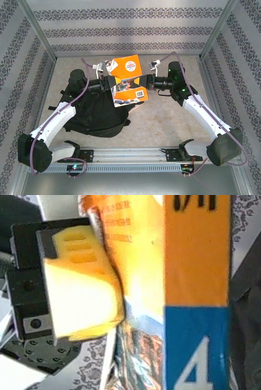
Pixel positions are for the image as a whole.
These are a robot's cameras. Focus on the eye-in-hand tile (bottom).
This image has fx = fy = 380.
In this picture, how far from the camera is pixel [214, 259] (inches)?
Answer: 1.8
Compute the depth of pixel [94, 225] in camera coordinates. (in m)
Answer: 0.193
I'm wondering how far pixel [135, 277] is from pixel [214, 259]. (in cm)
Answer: 8.1
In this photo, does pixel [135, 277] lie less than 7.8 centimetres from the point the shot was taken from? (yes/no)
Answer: No.
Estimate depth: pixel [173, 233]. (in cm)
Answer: 4.6
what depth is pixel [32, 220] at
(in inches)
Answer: 11.3
